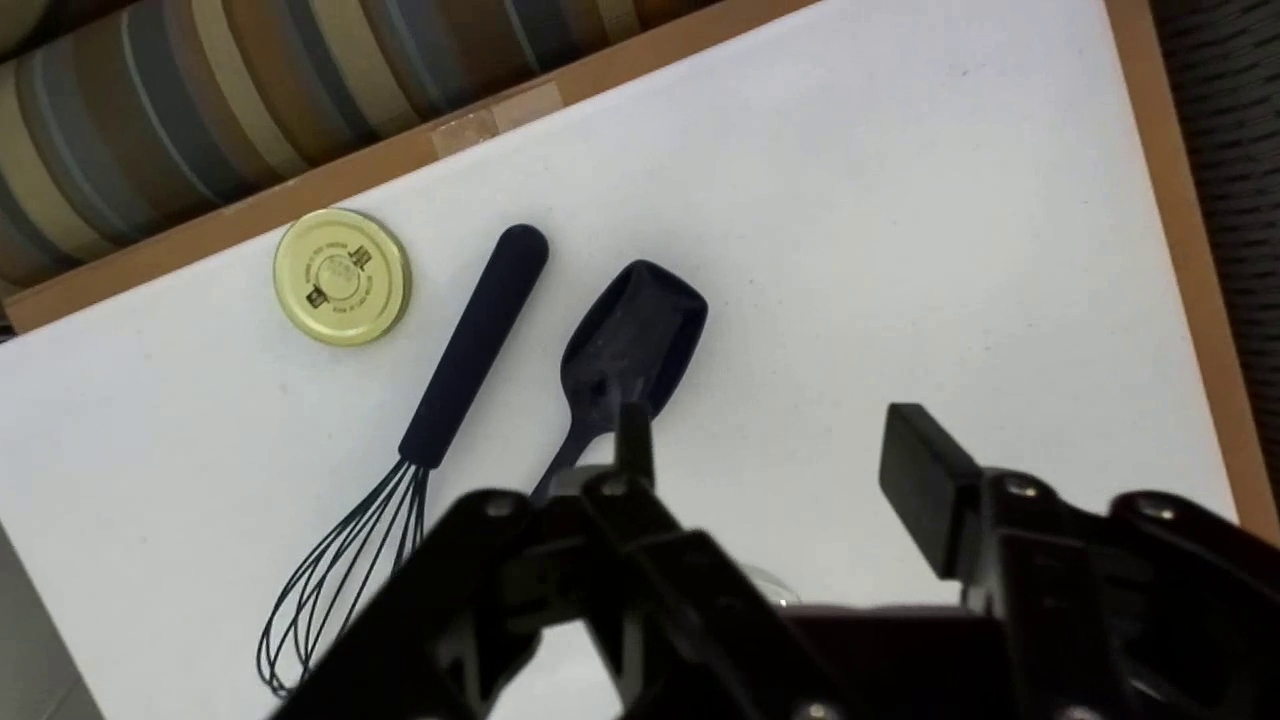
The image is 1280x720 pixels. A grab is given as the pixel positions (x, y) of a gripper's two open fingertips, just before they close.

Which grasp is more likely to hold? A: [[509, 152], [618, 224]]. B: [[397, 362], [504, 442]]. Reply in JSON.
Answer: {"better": "B", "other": "misses"}

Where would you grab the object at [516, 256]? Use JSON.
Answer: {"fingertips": [[403, 401], [477, 451]]}

